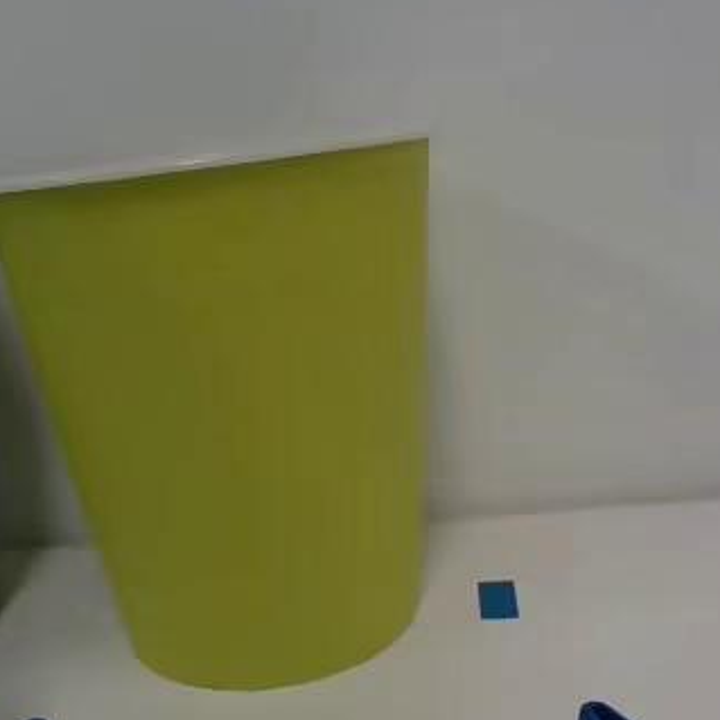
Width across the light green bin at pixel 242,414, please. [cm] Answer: Side to side, the width of the light green bin at pixel 242,414 is about 16.9 cm.
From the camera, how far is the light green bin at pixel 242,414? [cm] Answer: The light green bin at pixel 242,414 is at a depth of 35.1 cm.
